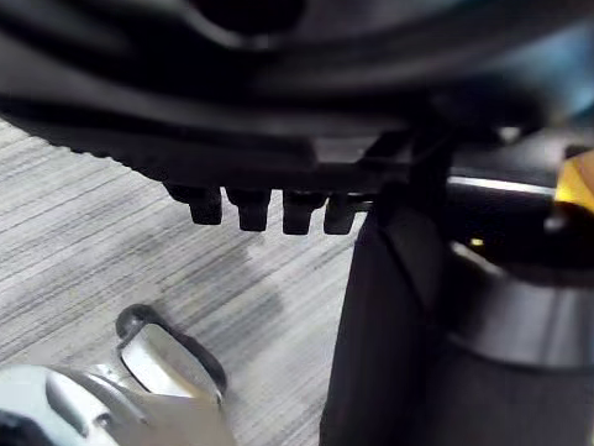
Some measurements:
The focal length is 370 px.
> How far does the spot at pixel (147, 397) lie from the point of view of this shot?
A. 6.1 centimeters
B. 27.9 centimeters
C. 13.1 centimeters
C
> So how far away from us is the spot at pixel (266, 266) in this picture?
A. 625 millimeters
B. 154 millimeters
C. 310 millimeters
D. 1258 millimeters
A
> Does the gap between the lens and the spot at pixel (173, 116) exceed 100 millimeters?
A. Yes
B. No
B
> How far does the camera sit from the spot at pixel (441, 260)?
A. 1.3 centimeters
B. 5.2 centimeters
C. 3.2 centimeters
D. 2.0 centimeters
B
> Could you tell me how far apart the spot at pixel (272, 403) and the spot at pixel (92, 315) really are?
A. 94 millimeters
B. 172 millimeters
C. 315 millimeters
C
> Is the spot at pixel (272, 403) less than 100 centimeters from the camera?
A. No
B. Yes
B
